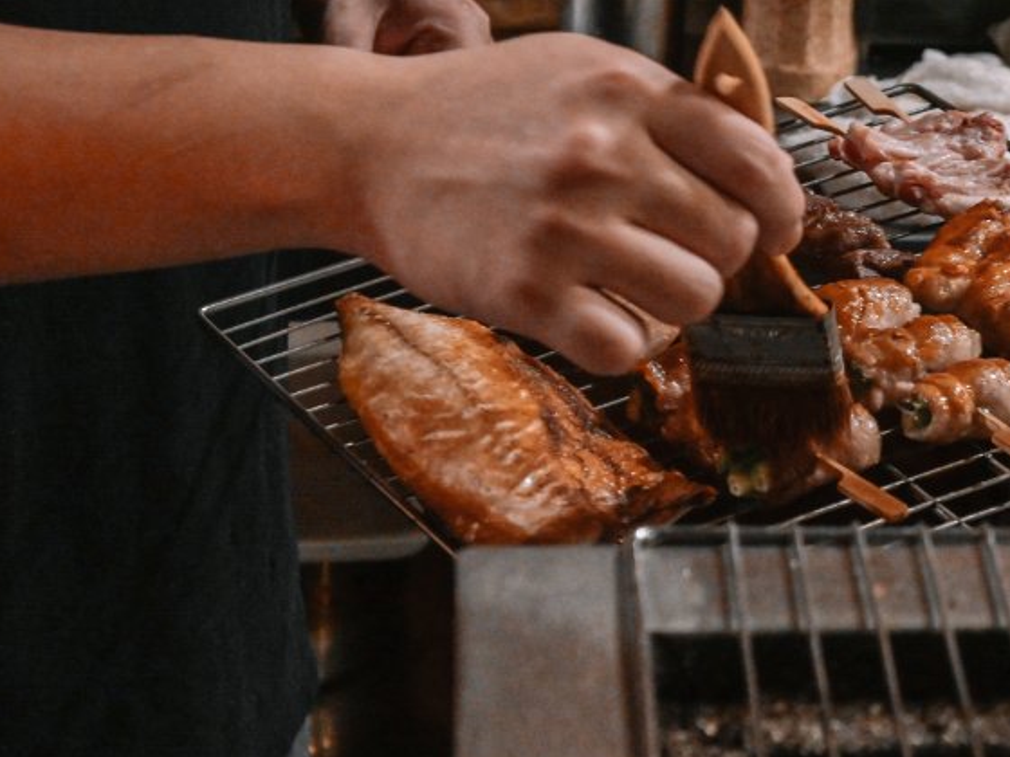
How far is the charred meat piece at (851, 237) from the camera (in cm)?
224.0
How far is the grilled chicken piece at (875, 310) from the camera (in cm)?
207.8
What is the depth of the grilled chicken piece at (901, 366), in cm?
198.7
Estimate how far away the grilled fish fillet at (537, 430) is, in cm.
179.0
